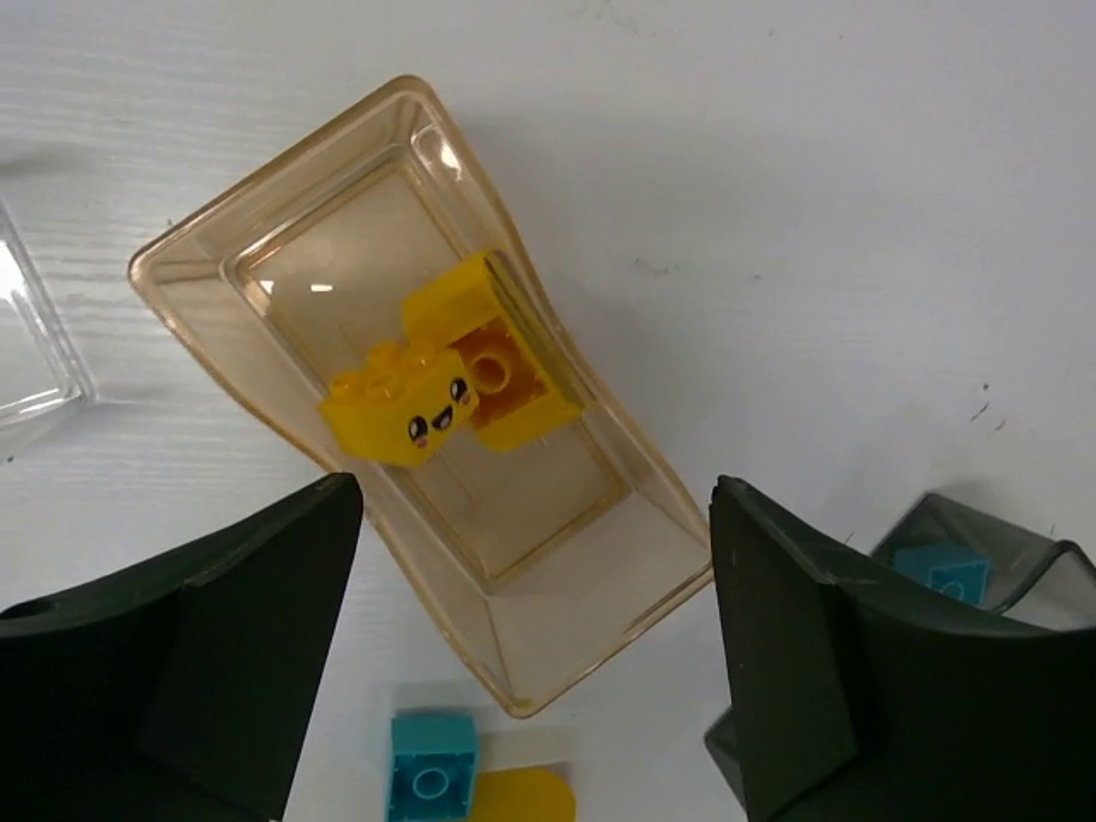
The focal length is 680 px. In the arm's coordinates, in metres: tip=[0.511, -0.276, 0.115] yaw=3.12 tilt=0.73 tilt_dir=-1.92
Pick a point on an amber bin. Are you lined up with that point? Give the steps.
Amber bin: at (565, 634)
Spot straight below the gripper: (472, 431)
Offset right in the picture ≈ 0.026 m
Offset up in the picture ≈ -0.063 m
Picture right, in the arm's axes = (cos(yaw), sin(yaw)) = (cos(3.12), sin(3.12)) = (-1.000, 0.022)
Picture up, in the arm's axes = (-sin(yaw), cos(yaw)) = (-0.022, -1.000)
Move = offset right · picture right + offset up · picture up = 0.026 · (-1.000, 0.022) + (-0.063) · (-0.022, -1.000) = (-0.025, 0.064) m
Target = tip + move = (0.511, -0.276) + (-0.025, 0.064) = (0.486, -0.212) m
Distance to move = √((-0.025)² + 0.064²) = 0.069 m
Lined up (within 0.02 m)? 0.069 ≥ 0.02, so no
